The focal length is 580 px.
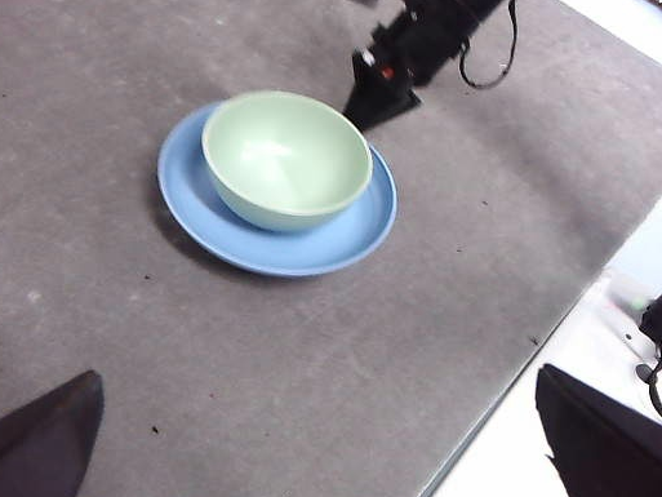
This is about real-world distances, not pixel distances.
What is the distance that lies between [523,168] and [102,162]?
440mm

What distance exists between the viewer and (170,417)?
1.299ft

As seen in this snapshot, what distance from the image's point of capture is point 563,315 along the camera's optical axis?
53.7 cm

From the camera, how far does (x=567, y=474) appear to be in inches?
4.32

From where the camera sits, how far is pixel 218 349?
43.4 cm

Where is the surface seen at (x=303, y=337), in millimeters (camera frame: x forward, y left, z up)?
(457, 21, -70)

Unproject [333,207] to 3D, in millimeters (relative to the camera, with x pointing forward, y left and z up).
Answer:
(471, -2, 33)

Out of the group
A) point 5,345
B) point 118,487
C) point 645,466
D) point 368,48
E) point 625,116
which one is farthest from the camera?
point 625,116

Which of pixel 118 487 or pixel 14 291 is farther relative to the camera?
pixel 14 291

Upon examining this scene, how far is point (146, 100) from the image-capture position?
1.904 feet

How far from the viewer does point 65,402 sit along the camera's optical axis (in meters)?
0.106

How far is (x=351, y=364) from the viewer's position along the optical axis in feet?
1.488

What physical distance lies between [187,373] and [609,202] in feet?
1.630

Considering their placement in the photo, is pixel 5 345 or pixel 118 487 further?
pixel 5 345

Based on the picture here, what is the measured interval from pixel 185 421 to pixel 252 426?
0.149 ft

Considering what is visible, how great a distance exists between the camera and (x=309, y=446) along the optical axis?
408 mm

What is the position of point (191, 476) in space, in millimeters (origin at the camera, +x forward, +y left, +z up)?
(377, 89, -146)

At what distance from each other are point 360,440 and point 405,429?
0.037m

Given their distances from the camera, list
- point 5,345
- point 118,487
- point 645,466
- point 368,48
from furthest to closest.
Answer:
point 368,48
point 5,345
point 118,487
point 645,466

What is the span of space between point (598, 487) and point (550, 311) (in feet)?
1.520

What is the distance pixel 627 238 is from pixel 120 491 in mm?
538

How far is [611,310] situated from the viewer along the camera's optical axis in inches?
21.84

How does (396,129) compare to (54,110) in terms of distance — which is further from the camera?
(396,129)
